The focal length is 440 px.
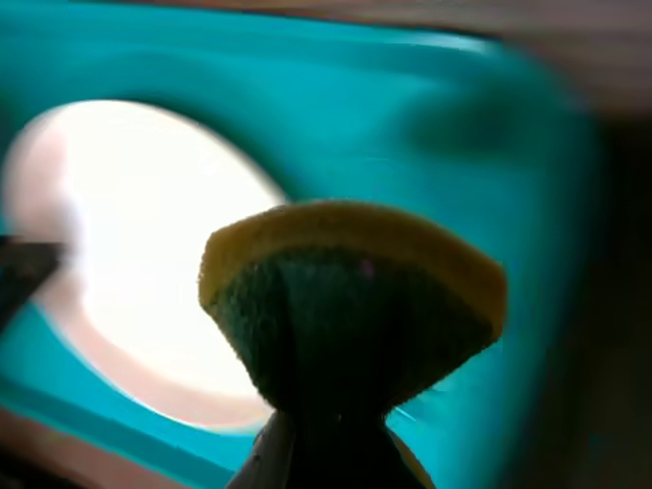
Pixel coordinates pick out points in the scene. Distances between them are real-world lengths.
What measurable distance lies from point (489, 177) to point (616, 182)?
40mm

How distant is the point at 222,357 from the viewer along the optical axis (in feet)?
0.82

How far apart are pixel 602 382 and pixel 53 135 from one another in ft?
0.93

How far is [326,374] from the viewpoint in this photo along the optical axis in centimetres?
7.3

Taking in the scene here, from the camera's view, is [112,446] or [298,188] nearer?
[298,188]

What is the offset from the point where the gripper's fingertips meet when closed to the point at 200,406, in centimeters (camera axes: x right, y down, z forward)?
(-7.9, 6.8, 18.2)

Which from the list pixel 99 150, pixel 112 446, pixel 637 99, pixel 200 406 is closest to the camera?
pixel 637 99

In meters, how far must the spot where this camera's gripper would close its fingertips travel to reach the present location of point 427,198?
0.10

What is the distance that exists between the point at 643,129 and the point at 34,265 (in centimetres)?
28.0

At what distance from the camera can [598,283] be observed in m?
0.16

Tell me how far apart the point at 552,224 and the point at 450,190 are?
38mm

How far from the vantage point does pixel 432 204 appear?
6.76 inches

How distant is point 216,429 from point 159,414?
4.8 centimetres

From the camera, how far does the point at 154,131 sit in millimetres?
203

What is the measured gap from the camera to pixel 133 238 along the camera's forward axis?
23.8 cm

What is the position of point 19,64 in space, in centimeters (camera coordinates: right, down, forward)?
(-15.4, -9.1, 21.9)

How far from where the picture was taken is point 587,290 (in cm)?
16.3

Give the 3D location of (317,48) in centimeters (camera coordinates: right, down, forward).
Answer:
(-0.3, -7.3, 16.3)

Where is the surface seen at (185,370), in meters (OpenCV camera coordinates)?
(-0.086, 0.077, 0.268)

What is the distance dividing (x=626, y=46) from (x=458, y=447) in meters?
0.18

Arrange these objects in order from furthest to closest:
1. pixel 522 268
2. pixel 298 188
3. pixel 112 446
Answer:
pixel 112 446
pixel 298 188
pixel 522 268

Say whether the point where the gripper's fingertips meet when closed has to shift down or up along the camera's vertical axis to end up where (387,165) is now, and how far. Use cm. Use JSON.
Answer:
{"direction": "up", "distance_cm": 6.6}

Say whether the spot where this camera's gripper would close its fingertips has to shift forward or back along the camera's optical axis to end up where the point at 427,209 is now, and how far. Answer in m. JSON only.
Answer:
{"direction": "forward", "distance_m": 0.079}

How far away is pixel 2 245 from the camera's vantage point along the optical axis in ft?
0.72

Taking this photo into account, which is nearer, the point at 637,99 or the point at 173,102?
the point at 637,99

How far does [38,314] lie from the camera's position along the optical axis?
11.97 inches
